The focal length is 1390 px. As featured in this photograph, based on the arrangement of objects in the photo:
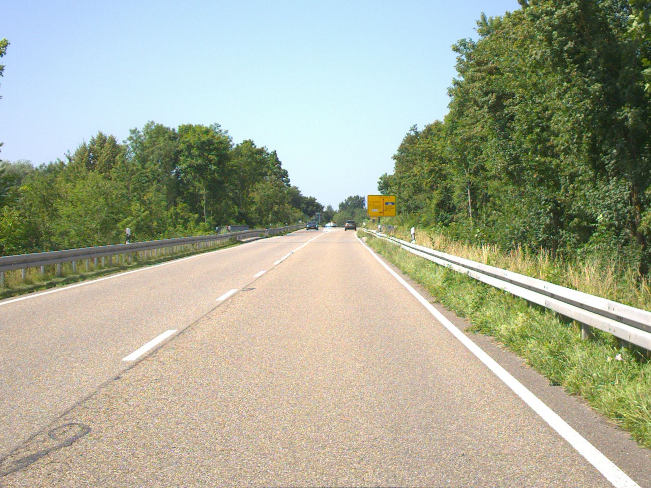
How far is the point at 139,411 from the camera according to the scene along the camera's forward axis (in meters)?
11.2

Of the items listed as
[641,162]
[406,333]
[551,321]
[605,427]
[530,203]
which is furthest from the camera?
[530,203]

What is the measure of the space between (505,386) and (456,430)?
266cm

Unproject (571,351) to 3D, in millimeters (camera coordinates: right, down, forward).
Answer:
(2269, 990, 12811)

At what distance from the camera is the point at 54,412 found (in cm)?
1112

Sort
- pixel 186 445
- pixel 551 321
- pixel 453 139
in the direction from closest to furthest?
pixel 186 445
pixel 551 321
pixel 453 139

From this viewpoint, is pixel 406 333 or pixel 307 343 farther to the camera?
pixel 406 333

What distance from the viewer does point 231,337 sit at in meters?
18.0

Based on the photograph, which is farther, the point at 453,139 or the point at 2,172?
the point at 453,139

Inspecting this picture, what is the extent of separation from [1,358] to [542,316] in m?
6.75

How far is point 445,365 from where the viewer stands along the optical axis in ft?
48.1

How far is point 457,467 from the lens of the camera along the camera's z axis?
8.69 m

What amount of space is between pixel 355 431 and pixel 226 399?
6.73ft

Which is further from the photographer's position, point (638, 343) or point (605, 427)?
point (638, 343)

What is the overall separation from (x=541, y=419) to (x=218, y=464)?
2996 mm

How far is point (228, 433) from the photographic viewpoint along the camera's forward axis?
10001 mm

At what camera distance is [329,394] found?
12.2 meters

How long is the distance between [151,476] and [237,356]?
7.15 m

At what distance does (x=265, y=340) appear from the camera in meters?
17.5

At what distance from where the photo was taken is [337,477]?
8295mm

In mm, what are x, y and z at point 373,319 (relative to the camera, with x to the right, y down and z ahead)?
(735, 1146, 21421)

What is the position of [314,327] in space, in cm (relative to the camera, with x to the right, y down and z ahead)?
(-16, 118, 1964)

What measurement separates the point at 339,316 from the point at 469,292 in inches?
139
